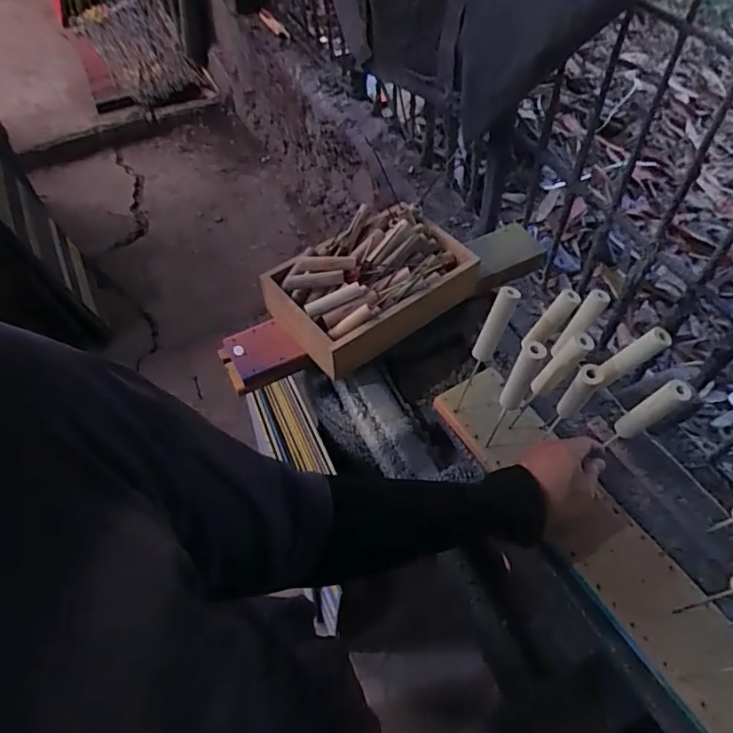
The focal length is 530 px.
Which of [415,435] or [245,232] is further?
[245,232]

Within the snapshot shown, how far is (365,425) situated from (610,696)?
41.7 cm

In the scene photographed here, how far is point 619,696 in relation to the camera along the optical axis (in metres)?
0.513

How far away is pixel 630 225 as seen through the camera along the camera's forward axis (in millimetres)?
2075

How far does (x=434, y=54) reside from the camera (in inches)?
51.87

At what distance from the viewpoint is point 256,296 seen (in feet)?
6.903

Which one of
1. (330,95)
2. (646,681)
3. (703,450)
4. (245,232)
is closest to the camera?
(646,681)

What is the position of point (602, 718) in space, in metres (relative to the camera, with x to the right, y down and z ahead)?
(0.225, 0.335, 0.504)

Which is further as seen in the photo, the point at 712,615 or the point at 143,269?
the point at 143,269

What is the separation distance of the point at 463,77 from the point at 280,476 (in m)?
1.021

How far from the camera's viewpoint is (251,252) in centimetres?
219.5

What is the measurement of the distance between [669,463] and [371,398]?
1.250ft

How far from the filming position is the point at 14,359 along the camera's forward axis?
22.4 cm

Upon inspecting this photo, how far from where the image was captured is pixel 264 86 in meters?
2.479

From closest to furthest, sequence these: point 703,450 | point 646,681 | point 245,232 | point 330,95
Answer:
point 646,681 → point 703,450 → point 330,95 → point 245,232

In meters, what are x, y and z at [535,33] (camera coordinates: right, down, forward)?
(0.281, -0.553, 0.878)

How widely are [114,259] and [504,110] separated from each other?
1742mm

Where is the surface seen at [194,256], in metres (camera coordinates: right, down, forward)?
(-0.712, -0.454, 2.193)

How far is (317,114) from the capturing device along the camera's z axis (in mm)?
2103

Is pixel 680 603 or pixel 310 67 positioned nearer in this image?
pixel 680 603

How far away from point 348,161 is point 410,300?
4.529 feet

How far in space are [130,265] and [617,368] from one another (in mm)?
2131

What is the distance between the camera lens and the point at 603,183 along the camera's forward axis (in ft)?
7.887
